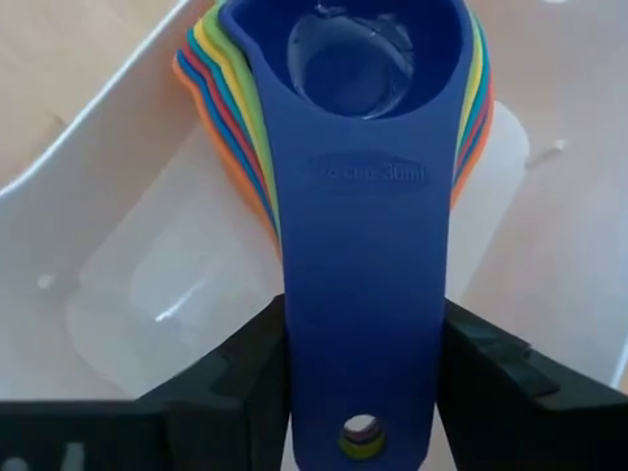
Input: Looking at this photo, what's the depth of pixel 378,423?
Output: ~3.6 inches
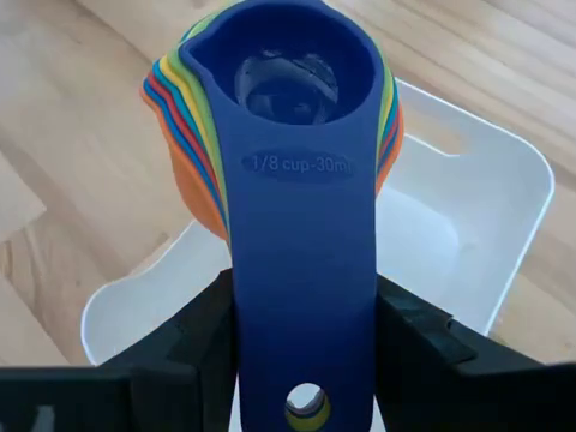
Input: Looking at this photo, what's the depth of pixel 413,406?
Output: ~2.9 inches
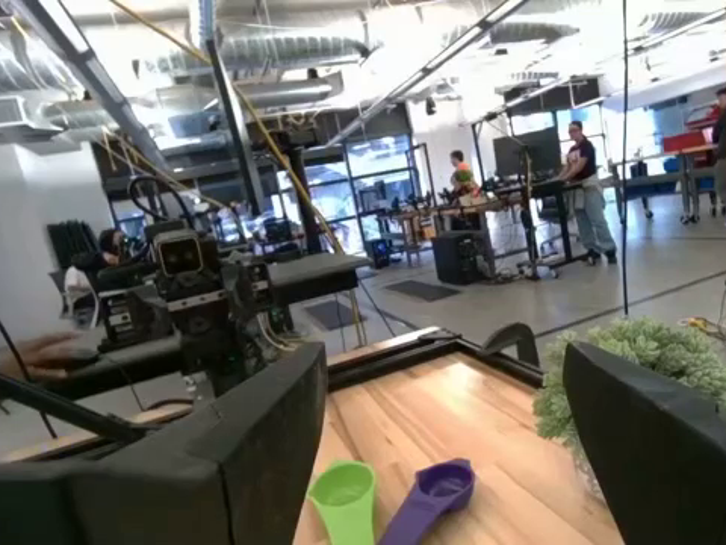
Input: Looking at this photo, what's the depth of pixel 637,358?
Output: ~13.5 inches
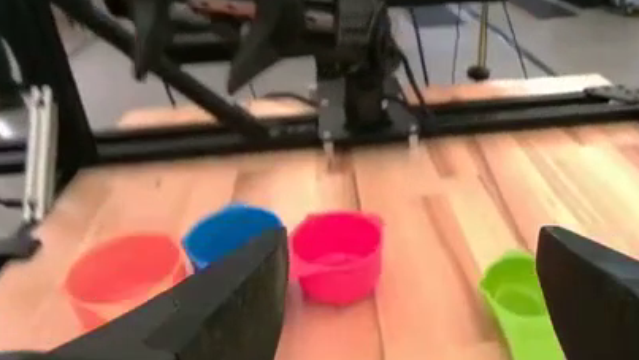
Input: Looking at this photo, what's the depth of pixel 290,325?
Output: ~16.1 inches
